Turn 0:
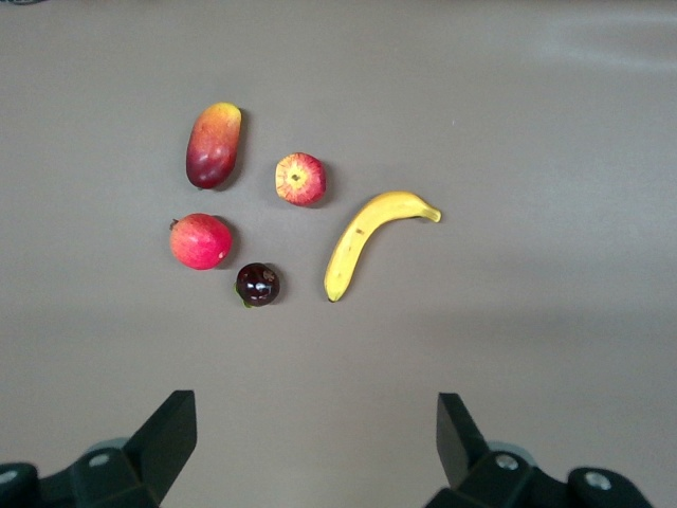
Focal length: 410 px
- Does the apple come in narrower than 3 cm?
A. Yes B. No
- B
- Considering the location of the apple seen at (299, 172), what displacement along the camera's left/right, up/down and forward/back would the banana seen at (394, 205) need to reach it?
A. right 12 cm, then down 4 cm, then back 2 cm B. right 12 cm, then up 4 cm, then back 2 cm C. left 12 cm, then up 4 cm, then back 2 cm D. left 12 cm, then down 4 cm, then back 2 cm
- C
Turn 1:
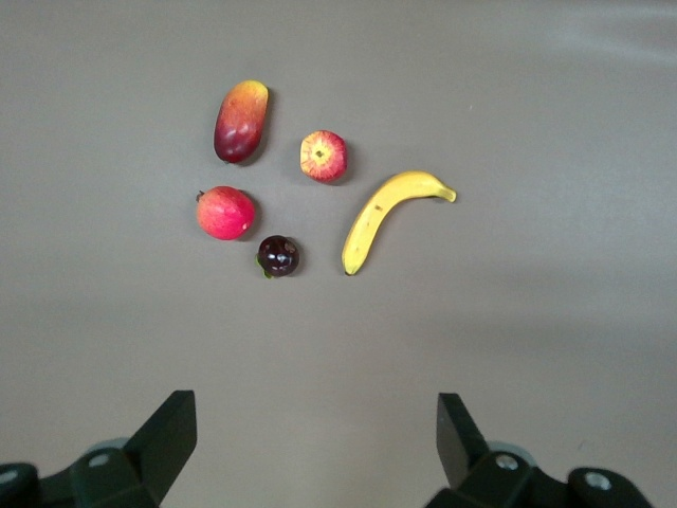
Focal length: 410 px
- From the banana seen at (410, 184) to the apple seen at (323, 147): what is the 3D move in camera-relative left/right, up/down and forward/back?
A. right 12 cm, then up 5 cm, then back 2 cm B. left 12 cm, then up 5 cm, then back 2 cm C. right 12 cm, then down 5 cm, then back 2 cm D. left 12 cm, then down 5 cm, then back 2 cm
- B
